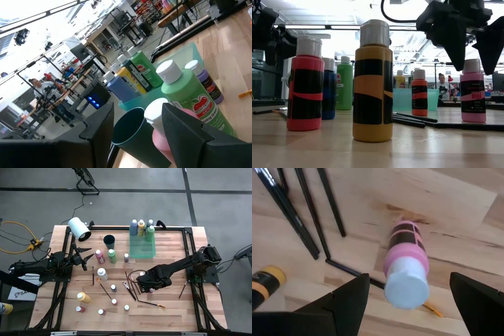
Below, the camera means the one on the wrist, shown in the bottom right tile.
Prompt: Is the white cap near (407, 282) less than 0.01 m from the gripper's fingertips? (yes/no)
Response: No.

